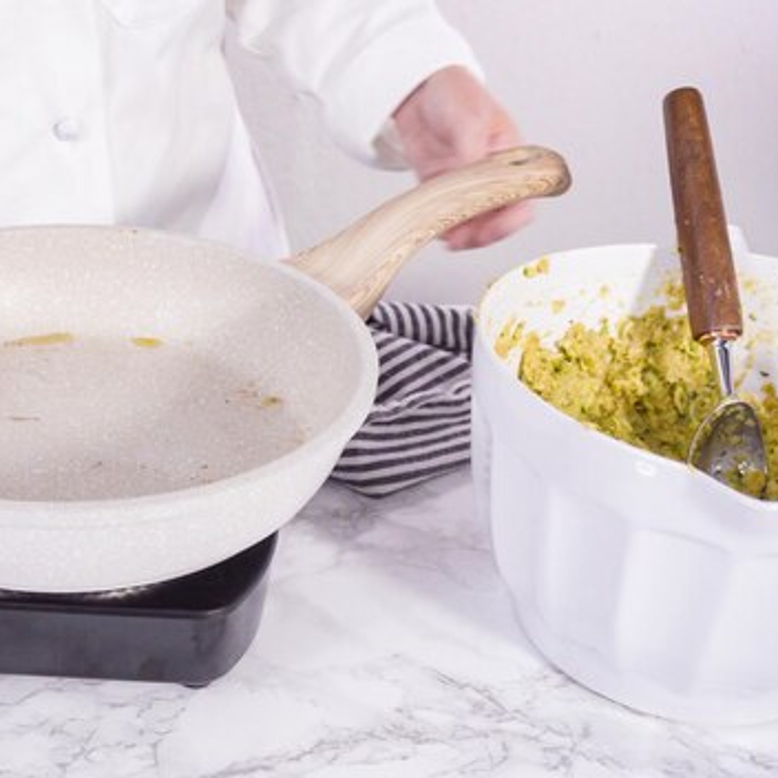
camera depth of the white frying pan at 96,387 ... 95.9 cm
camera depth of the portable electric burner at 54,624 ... 86.7 cm
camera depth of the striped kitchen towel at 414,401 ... 102.3 cm
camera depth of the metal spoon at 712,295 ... 88.9 cm
